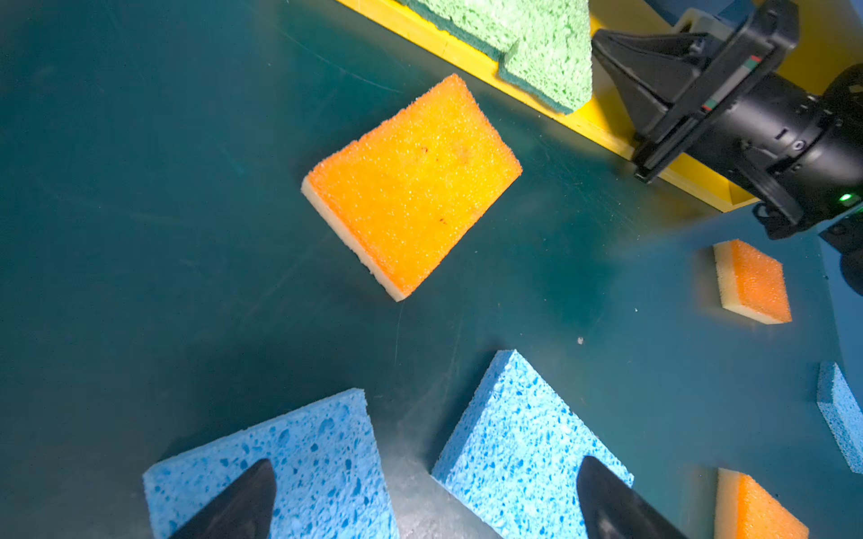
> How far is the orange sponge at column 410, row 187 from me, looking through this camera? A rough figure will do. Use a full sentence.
The orange sponge at column 410, row 187 appears at a camera distance of 15 cm.
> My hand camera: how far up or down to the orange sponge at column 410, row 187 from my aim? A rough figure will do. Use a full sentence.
In the wrist view, the vertical jog that puts the tool tip in line with the orange sponge at column 410, row 187 is 6 cm up.
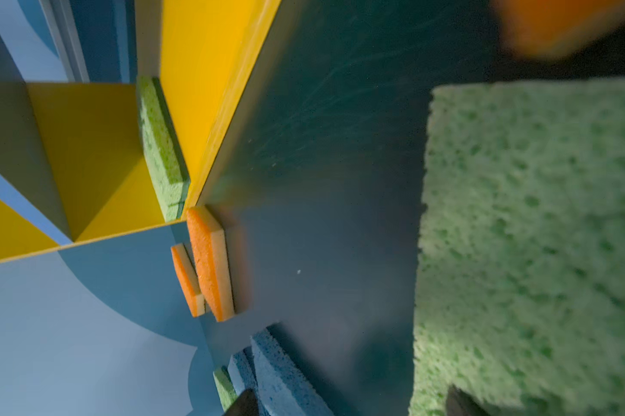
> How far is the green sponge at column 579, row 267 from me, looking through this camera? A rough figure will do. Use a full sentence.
The green sponge at column 579, row 267 appears at a camera distance of 6 cm.
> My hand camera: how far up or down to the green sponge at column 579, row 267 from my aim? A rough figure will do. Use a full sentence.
In the wrist view, the vertical jog that puts the tool tip in line with the green sponge at column 579, row 267 is 6 cm up.
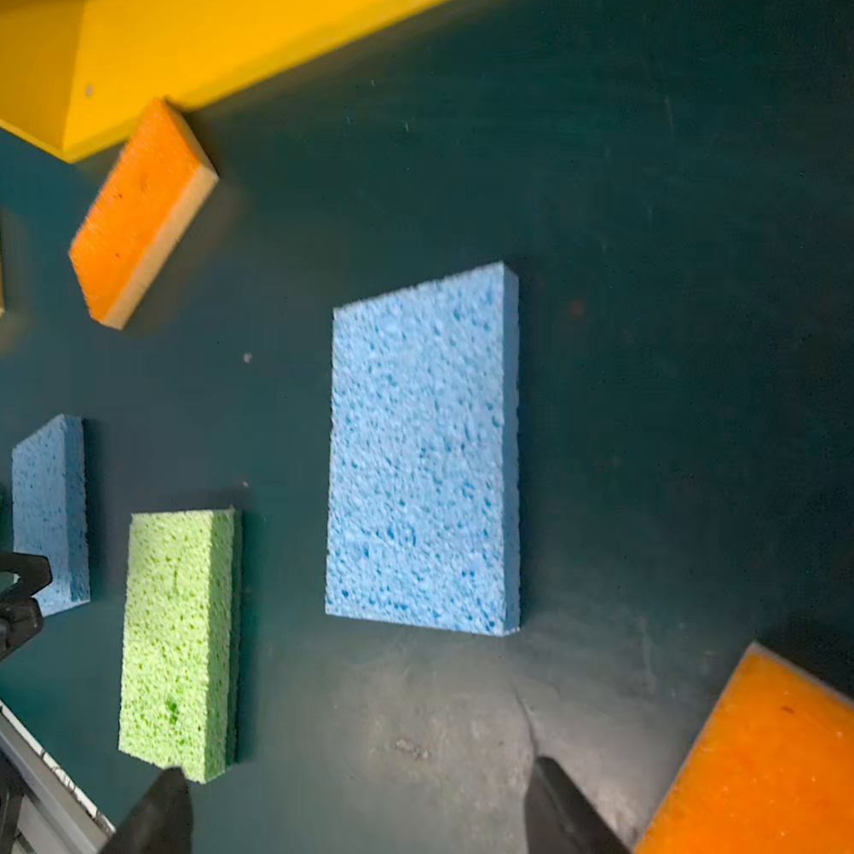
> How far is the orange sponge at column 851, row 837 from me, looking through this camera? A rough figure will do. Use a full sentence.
The orange sponge at column 851, row 837 appears at a camera distance of 13 cm.
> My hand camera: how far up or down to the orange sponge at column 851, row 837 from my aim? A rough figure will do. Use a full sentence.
In the wrist view, the vertical jog that puts the tool tip in line with the orange sponge at column 851, row 837 is 4 cm down.
